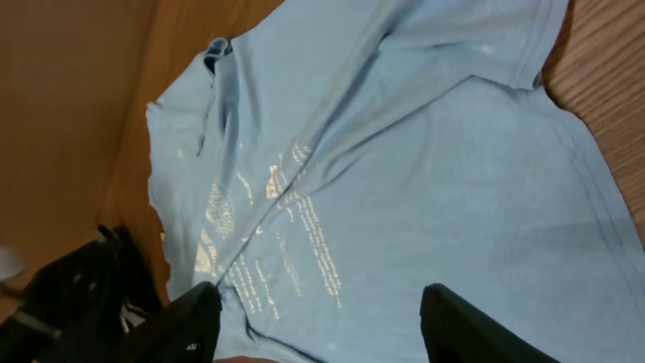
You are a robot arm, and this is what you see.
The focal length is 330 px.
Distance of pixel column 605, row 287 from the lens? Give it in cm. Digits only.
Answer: 21.3
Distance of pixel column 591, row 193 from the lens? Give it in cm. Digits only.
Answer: 20.9
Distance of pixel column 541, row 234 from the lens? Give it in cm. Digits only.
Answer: 23.0
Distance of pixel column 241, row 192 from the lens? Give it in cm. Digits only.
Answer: 44.2
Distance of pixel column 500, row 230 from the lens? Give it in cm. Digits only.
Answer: 24.7
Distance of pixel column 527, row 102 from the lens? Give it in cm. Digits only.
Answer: 22.1
